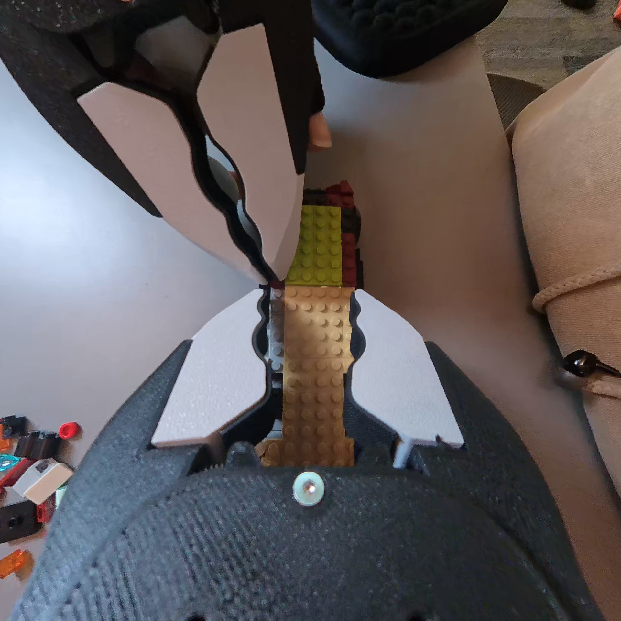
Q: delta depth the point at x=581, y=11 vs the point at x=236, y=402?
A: Approx. 50.7 inches.
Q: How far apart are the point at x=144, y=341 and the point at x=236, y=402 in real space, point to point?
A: Approx. 4.5 inches.
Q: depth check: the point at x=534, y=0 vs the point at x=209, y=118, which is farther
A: The point at x=534, y=0.
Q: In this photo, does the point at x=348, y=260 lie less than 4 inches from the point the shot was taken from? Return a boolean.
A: False
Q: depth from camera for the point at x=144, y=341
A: Approx. 6.0 inches.
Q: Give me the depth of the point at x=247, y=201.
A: Approx. 4.1 inches.
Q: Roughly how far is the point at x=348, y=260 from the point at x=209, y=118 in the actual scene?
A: Approx. 3.6 inches.
